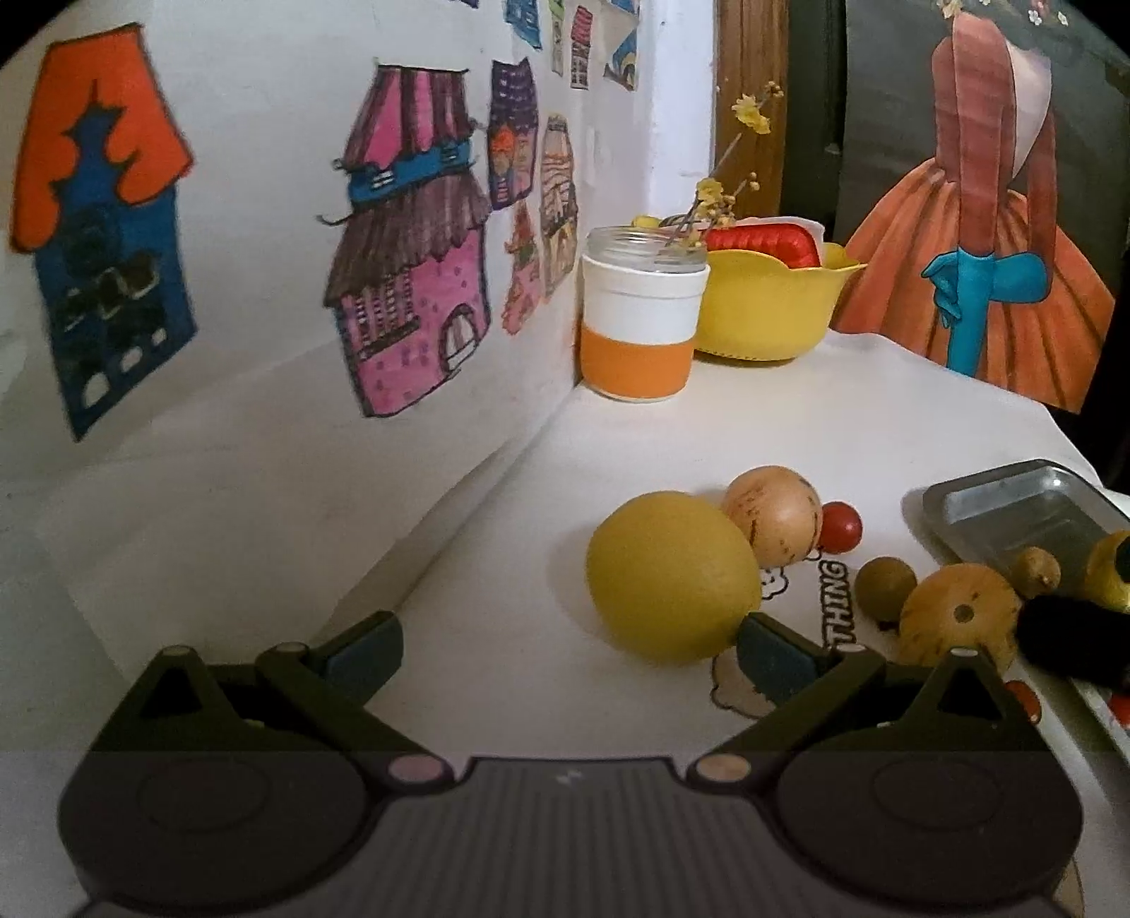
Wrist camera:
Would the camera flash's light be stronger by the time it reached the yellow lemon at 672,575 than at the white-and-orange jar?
Yes
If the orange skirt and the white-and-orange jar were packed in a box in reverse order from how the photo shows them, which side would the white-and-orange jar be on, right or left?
Right
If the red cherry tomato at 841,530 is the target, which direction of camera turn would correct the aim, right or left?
Right
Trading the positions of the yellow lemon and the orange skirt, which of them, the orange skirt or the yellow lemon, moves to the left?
The orange skirt
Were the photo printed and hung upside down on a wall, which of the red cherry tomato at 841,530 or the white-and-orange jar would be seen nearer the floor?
The white-and-orange jar
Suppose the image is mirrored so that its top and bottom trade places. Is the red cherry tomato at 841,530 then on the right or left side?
Right
